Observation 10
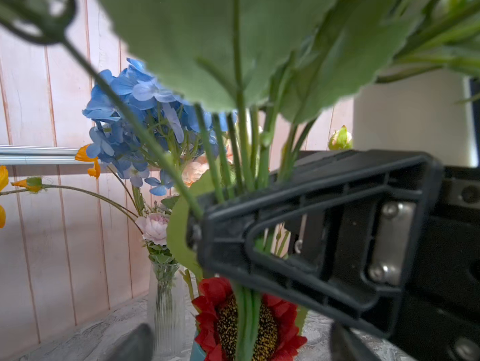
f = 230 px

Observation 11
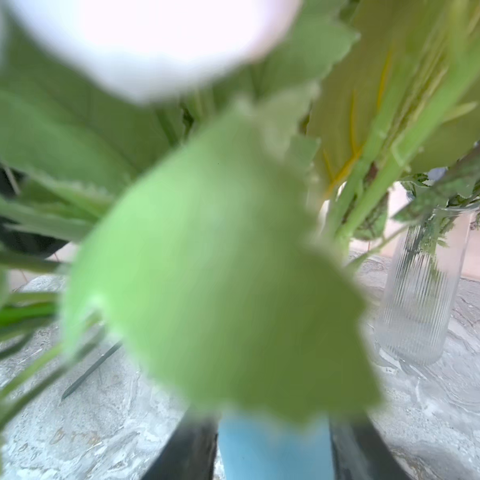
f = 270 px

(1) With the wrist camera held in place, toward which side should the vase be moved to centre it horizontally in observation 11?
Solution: Left.
